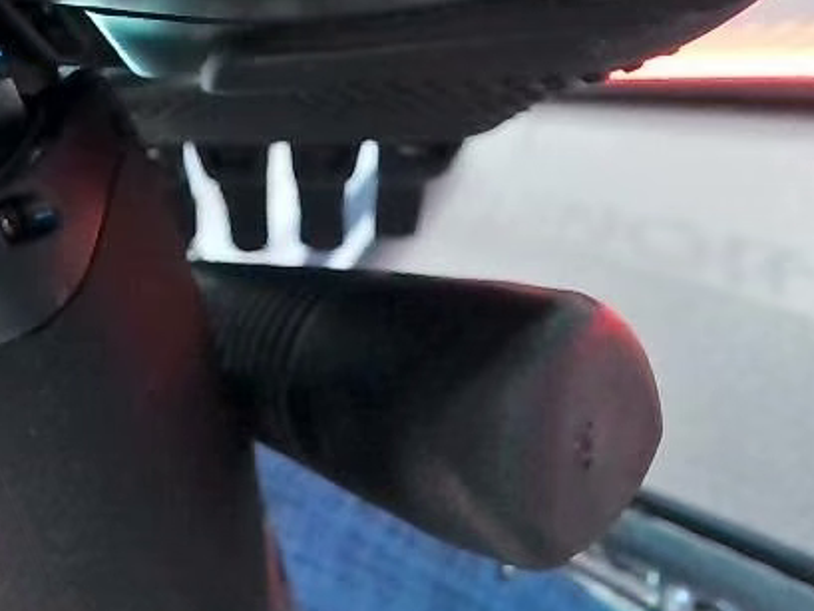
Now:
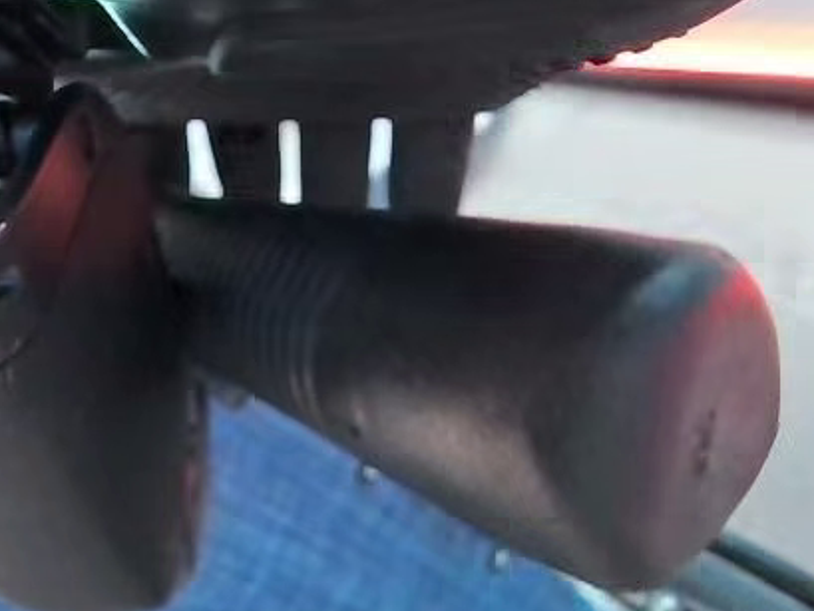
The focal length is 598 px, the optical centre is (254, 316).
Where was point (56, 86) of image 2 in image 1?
on the gripper
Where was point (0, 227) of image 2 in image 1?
moved
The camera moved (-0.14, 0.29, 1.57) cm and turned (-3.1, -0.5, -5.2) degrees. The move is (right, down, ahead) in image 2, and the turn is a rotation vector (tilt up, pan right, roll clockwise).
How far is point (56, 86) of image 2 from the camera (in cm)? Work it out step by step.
In image 1: it moves with the camera, so can't triangulate
Depth by eye ~ 6.1 cm
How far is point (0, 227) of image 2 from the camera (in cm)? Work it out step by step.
In image 1: it moved, so can't triangulate
Depth by eye ~ 5.2 cm
